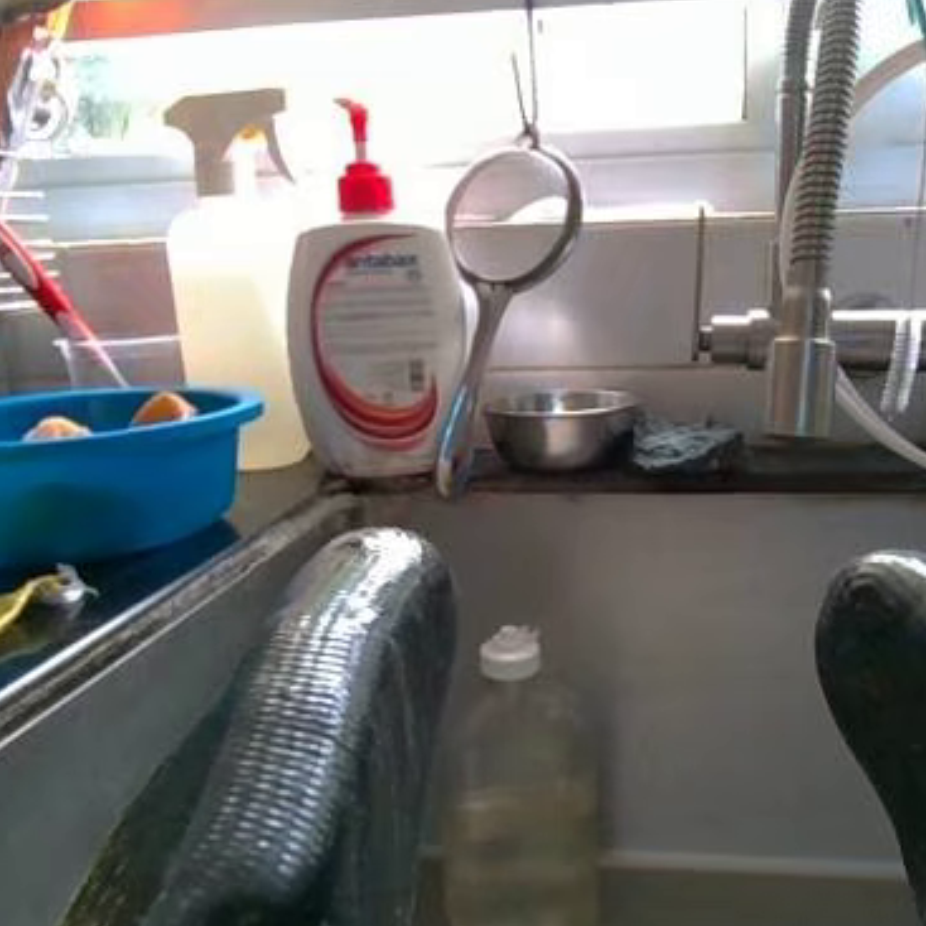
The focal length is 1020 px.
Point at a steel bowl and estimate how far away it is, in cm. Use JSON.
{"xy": [568, 427], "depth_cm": 54.5}
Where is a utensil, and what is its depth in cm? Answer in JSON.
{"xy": [513, 218], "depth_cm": 56.8}
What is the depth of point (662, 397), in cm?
58.0
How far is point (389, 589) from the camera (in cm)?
8.6
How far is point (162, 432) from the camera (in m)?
0.407
